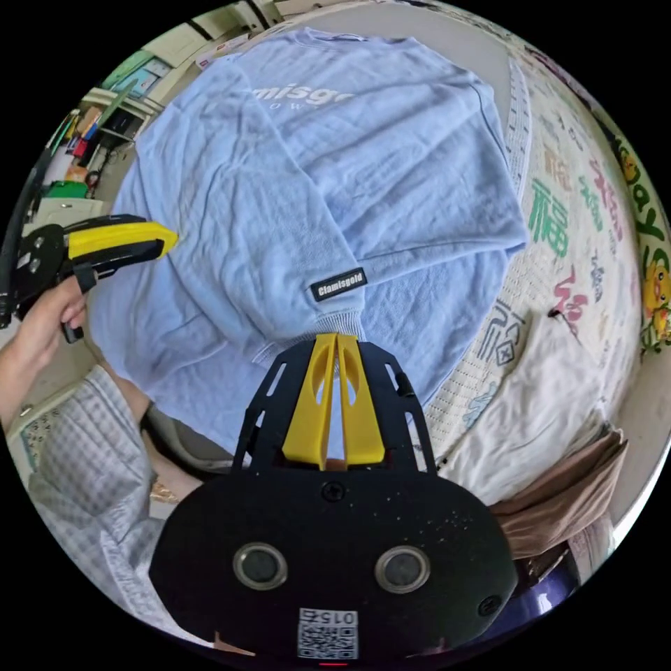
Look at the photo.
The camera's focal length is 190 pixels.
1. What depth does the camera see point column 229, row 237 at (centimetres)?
11.8 cm
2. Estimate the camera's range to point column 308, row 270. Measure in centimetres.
12.1 cm
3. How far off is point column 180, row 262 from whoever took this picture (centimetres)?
12.3 cm
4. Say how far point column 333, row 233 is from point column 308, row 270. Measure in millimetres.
28 mm
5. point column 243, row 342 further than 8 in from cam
No
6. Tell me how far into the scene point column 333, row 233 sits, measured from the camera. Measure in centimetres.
11.2 cm
